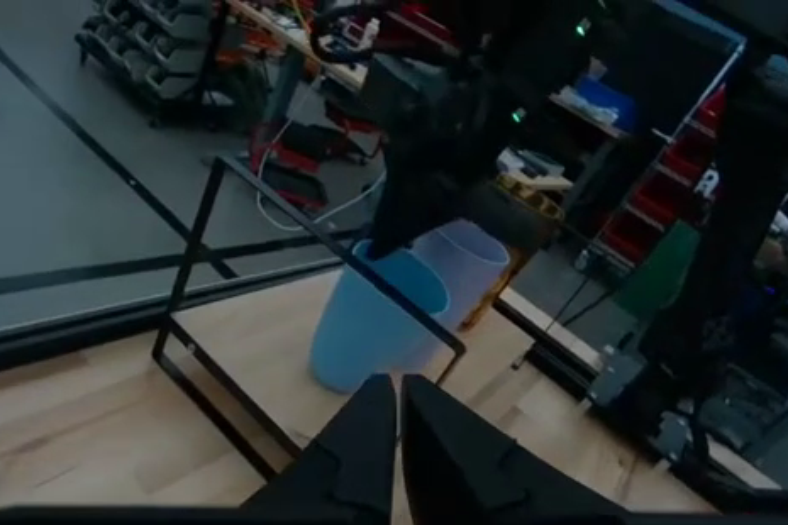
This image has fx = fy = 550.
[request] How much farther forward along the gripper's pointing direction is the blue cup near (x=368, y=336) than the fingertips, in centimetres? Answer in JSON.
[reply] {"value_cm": 25.1}
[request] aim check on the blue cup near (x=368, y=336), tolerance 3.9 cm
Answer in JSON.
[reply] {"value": false}
